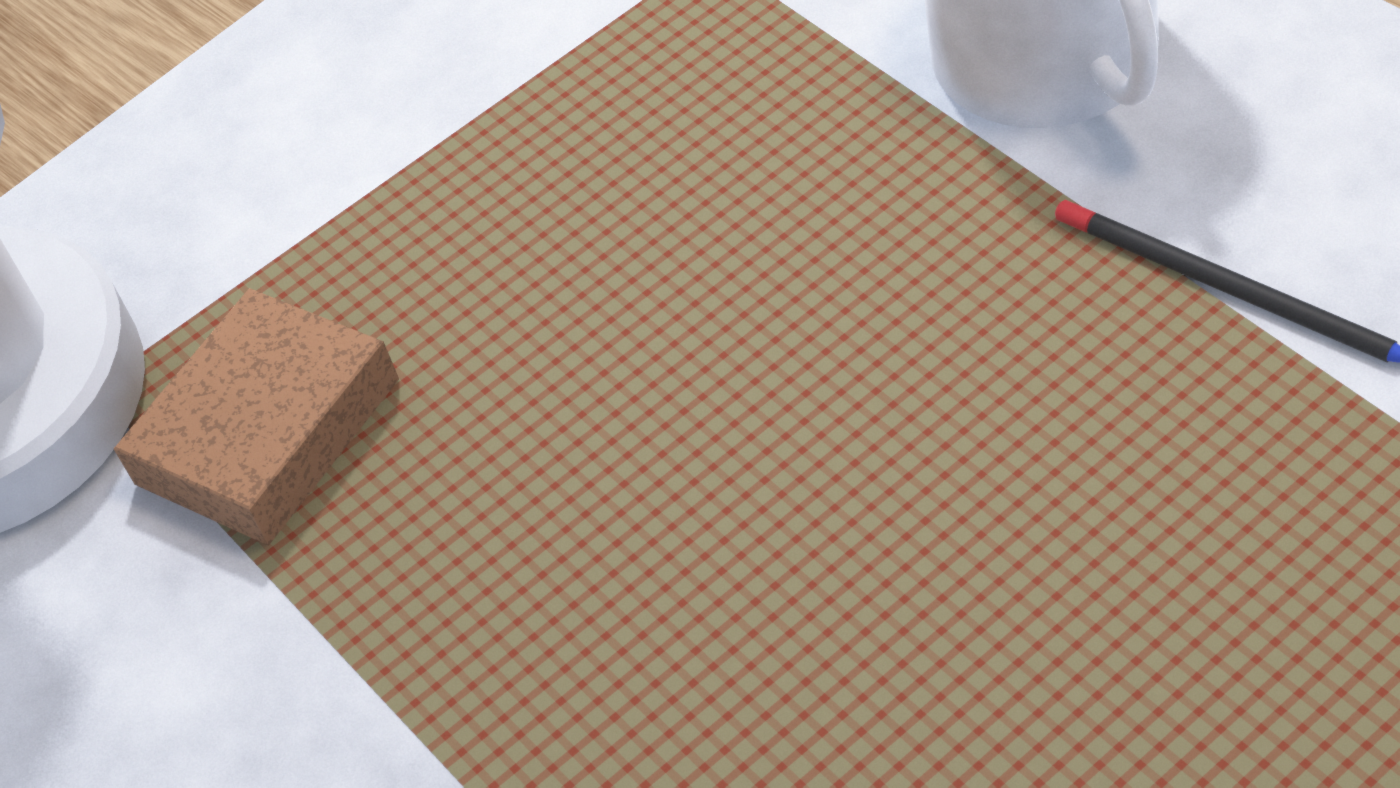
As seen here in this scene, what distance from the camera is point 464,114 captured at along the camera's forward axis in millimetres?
992

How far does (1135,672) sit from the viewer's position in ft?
2.565

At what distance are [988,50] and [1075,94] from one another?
4.0 centimetres

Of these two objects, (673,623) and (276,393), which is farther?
(276,393)

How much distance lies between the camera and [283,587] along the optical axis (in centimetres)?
85.7

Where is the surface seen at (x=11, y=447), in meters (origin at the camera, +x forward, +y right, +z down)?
(0.872, -0.251, 0.019)

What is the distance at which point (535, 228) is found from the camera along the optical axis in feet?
3.101

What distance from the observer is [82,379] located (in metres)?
0.887

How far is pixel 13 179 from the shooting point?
2.007 meters

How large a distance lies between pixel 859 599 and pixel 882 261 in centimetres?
15.1

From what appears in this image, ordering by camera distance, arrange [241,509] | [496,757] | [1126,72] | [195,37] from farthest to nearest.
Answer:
[195,37] → [1126,72] → [241,509] → [496,757]

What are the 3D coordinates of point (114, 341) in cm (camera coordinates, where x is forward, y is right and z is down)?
(90.0, -22.0, -2.0)

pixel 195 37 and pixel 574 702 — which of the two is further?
pixel 195 37

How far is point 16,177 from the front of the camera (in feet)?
6.588

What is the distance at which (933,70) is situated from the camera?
3.165 feet

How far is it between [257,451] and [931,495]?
0.243m

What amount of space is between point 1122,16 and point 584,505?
0.902 ft
